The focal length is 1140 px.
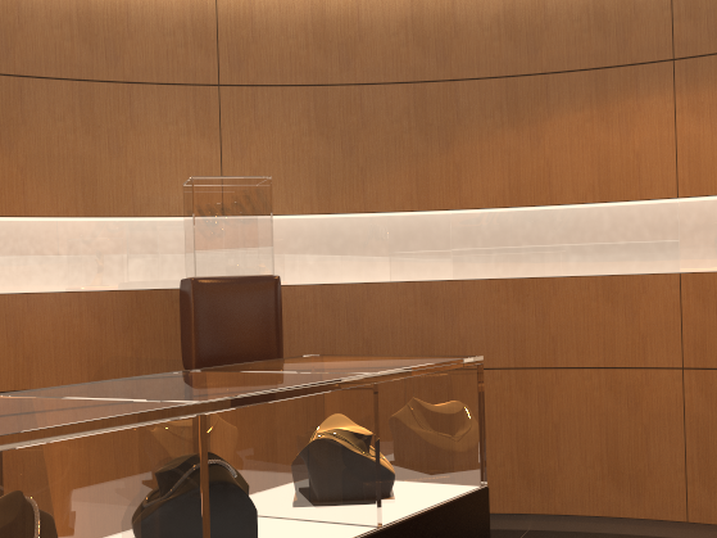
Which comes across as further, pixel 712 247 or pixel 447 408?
pixel 712 247

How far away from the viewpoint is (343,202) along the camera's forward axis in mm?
6601

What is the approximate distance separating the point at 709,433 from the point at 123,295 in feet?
10.7

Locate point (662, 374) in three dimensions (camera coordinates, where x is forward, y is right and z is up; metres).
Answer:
(6.13, 1.65, -0.57)

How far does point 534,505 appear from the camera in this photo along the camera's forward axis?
6426 millimetres

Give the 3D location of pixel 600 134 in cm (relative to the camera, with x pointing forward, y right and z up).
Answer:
(629, 135, 75)

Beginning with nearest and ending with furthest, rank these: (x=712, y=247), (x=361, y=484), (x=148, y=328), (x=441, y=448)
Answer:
(x=361, y=484), (x=441, y=448), (x=712, y=247), (x=148, y=328)

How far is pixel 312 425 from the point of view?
2.49 meters

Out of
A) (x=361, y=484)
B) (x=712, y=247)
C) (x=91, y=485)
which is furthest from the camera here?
(x=712, y=247)

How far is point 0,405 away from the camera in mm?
2249

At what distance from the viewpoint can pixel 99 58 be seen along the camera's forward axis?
248 inches

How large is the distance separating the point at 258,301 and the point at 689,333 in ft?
7.59

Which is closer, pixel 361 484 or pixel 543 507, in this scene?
pixel 361 484

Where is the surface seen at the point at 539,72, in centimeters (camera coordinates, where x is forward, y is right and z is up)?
(643, 102, 111)

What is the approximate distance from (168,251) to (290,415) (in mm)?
4136

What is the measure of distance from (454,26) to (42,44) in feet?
7.50

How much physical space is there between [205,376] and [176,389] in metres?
0.33

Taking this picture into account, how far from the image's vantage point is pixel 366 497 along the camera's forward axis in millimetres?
2675

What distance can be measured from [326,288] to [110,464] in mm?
4644

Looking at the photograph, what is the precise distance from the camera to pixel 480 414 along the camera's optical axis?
10.6 ft

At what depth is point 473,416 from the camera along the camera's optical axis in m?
3.19

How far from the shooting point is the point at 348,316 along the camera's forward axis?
6.59 metres
